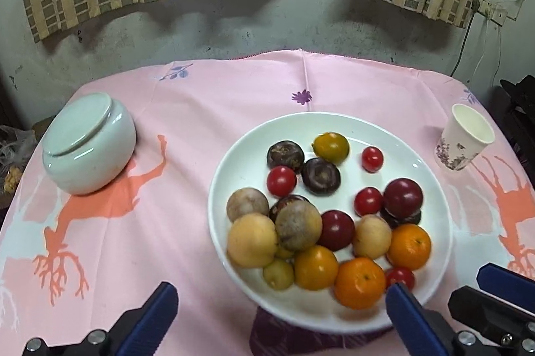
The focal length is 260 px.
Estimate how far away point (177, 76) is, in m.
0.376
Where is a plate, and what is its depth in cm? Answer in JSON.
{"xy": [242, 167], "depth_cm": 27.4}
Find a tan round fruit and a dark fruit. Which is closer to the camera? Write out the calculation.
Tan round fruit: pixel (251, 237), depth ~ 19.4 cm
Dark fruit: pixel (321, 177), depth ~ 26.1 cm
Depths: 19.4 < 26.1
Closer to the camera: tan round fruit
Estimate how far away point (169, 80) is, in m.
0.368
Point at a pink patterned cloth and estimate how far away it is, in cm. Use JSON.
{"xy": [74, 262], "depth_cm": 21.7}
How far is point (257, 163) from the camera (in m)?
0.285
